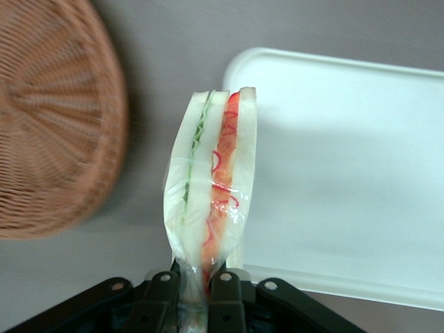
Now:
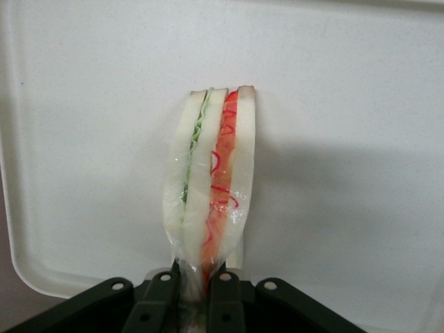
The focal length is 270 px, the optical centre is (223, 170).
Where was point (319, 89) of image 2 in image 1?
out of view
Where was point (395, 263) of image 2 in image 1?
out of view
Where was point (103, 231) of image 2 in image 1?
[273, 232]
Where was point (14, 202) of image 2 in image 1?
hidden
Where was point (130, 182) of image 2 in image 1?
[303, 197]
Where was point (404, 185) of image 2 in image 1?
out of view
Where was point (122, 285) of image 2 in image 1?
on the gripper
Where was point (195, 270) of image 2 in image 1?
moved
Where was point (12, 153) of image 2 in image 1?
hidden
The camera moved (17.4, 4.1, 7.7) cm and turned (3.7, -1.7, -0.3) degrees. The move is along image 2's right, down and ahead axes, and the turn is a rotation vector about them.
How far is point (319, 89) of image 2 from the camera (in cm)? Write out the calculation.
Match in image 1: out of view, so can't triangulate
Depth ≈ 18.6 cm
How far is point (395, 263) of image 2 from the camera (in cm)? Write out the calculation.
Match in image 1: out of view, so can't triangulate
Depth ≈ 21.5 cm
